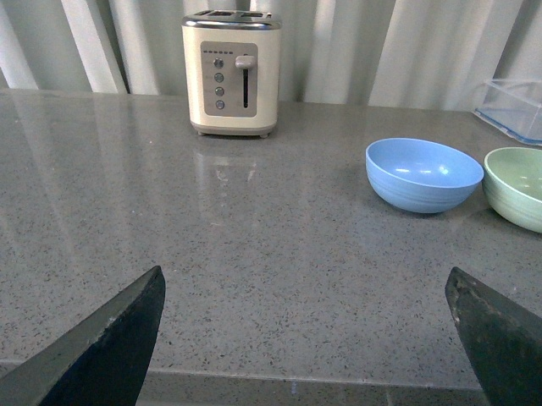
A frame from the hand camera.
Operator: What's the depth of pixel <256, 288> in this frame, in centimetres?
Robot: 29.5 cm
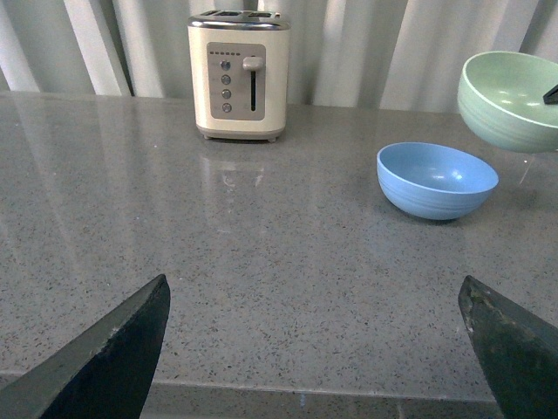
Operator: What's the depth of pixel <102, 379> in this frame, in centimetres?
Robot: 6.8 cm
